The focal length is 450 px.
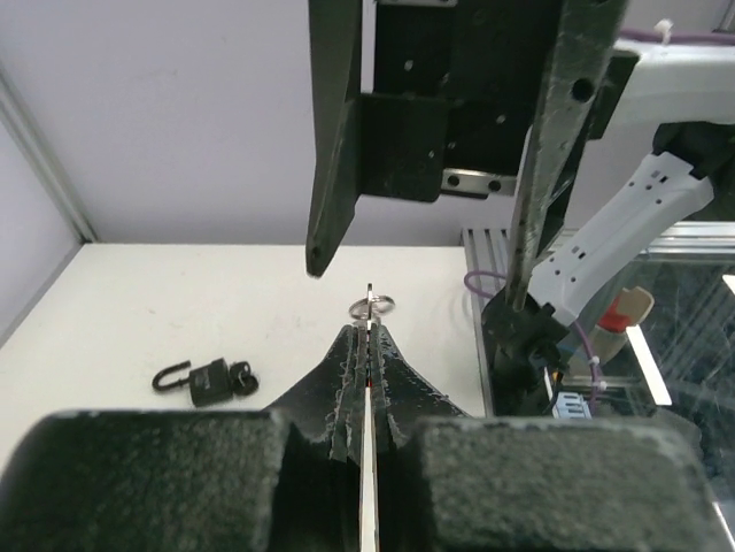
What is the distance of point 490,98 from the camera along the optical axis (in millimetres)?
187

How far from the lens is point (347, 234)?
84.3 centimetres

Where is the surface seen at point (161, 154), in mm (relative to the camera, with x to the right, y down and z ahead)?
(-346, -211, 749)

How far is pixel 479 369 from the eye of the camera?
60.6 cm

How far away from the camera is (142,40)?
0.626 metres

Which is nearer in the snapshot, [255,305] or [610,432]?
[610,432]

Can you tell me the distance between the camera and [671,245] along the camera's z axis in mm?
768

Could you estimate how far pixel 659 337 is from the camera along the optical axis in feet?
2.071

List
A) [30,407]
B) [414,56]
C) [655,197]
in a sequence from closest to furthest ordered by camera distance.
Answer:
[414,56]
[655,197]
[30,407]

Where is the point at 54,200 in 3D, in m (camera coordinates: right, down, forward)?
(-0.562, -0.143, 0.798)

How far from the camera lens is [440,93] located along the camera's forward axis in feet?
0.628

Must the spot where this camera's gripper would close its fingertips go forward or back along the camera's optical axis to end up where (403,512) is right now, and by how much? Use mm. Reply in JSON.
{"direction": "back", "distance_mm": 104}

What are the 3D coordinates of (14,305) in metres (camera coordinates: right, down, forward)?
(-0.567, 0.040, 0.714)

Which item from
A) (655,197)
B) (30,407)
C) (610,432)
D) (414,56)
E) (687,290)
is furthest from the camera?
(687,290)

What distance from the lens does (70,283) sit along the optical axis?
0.757 meters

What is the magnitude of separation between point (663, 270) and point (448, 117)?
0.696 m

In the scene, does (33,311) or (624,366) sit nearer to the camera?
(624,366)

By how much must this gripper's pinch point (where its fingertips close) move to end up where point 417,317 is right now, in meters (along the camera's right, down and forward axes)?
(0.074, 0.038, 0.525)

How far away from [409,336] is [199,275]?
0.372 metres

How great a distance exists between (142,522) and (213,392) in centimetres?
58.2

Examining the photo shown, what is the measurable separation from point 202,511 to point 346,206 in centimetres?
16.9

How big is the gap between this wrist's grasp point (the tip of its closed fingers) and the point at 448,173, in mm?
102

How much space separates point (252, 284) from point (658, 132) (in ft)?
1.909

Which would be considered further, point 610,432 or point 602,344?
point 602,344

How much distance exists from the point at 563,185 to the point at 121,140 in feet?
2.483

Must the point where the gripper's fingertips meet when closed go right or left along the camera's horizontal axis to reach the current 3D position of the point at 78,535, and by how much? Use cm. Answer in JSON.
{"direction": "left", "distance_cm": 1.9}

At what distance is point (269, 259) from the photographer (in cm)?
78.1
